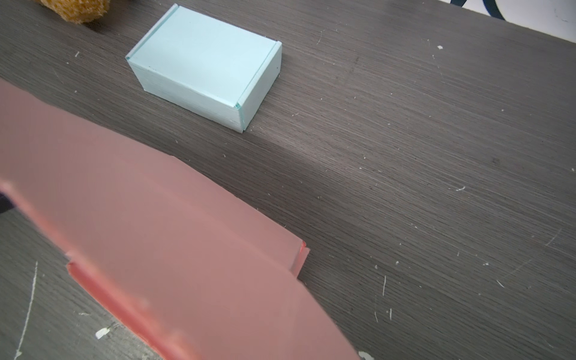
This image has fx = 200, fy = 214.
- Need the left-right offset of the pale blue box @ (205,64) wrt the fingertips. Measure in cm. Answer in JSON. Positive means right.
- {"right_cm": -8}
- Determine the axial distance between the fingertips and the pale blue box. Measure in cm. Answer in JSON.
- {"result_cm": 20}
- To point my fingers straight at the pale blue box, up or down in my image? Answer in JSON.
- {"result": "up"}
